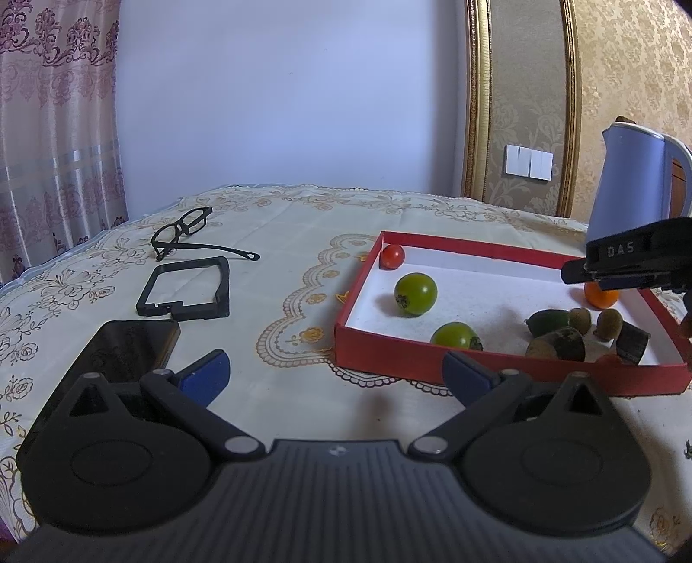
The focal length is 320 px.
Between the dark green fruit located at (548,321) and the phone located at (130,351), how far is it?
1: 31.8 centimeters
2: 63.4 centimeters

1

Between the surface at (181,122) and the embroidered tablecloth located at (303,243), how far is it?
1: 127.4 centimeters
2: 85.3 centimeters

2

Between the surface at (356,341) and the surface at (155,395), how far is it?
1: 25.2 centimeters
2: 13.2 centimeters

2

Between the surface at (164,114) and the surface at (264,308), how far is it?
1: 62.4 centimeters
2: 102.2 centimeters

2

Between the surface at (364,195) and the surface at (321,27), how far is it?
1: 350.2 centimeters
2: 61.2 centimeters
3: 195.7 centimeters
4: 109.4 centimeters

2

